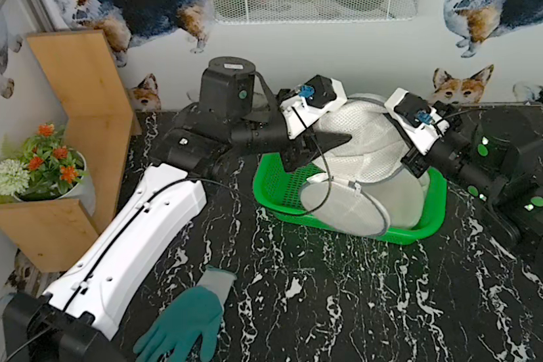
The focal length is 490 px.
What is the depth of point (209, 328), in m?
0.877
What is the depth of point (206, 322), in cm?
88.9
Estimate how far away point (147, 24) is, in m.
1.086
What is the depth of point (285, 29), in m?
1.113
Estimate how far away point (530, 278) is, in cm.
95.1
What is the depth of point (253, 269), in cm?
96.6
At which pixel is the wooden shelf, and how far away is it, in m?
(85, 78), 1.050 m
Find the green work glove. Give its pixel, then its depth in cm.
(190, 313), 91.1 cm
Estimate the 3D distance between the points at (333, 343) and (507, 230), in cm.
43.7
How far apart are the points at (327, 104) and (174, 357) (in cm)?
54.7
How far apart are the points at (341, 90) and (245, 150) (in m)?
0.145
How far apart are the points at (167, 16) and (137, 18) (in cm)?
6.4
